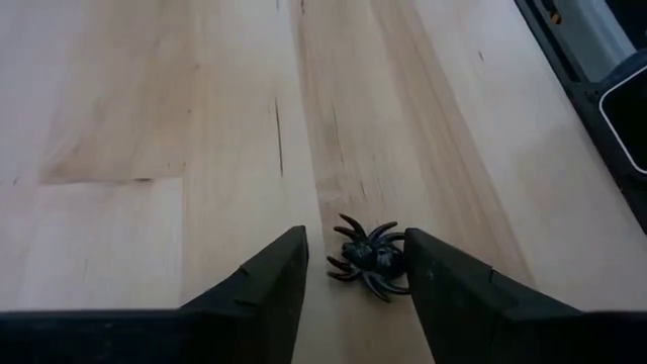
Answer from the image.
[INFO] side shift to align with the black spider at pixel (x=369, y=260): Right by 0.4cm
